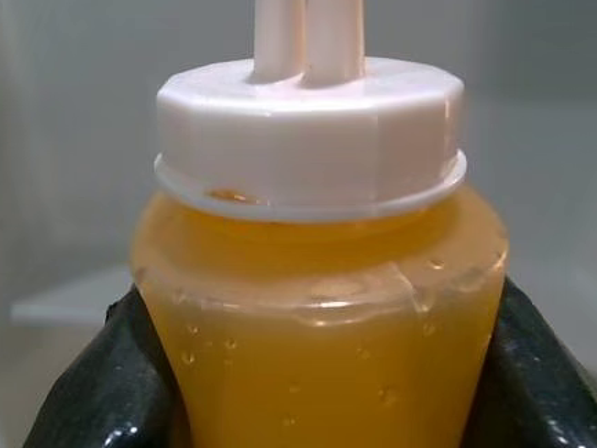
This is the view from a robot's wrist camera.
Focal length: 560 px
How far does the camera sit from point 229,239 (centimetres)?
6.1
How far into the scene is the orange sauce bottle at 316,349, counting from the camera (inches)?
2.2
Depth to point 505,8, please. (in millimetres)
219
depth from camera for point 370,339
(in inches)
2.2
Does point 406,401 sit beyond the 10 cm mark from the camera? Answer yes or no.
No.
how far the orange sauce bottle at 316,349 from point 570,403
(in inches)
1.1
